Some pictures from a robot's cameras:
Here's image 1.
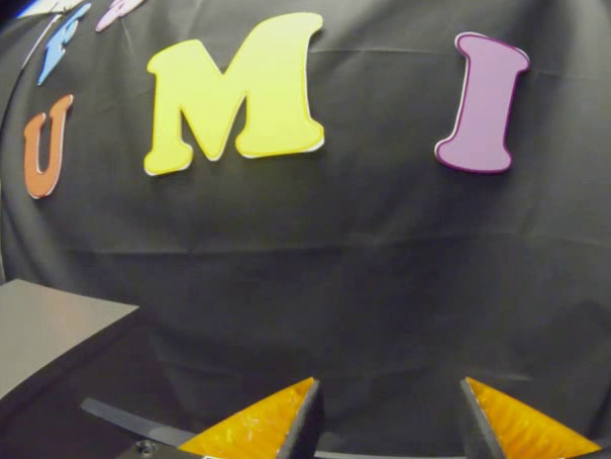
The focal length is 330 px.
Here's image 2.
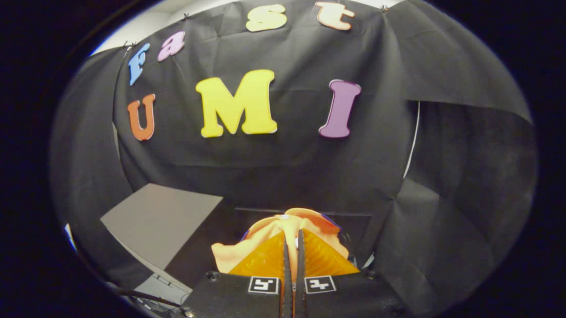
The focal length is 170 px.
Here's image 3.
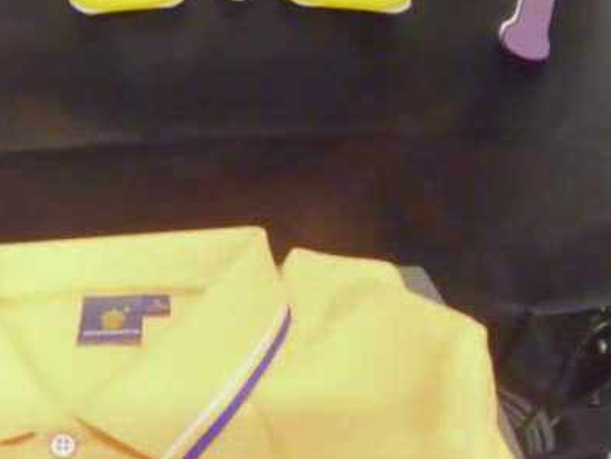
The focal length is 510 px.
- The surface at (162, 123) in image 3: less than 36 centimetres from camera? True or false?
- False.
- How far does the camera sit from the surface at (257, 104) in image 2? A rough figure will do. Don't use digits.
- Sixty-five centimetres.
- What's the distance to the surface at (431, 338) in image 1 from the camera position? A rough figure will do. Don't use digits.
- Fifty-one centimetres.
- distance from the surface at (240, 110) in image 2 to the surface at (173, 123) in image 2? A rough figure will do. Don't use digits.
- Forty-one centimetres.
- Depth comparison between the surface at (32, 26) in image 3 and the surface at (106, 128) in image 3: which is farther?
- The surface at (106, 128) in image 3.
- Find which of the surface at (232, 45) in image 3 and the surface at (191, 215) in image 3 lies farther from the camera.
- The surface at (191, 215) in image 3.
